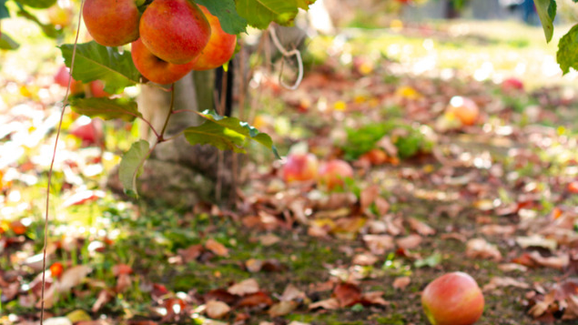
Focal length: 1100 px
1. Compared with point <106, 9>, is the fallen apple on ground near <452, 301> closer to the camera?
Nope
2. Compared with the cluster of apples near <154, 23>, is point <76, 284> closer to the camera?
Nope
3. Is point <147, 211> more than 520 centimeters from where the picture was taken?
Nope
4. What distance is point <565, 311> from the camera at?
~168.0 centimeters
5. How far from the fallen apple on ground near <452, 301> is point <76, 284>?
~62.7 centimeters
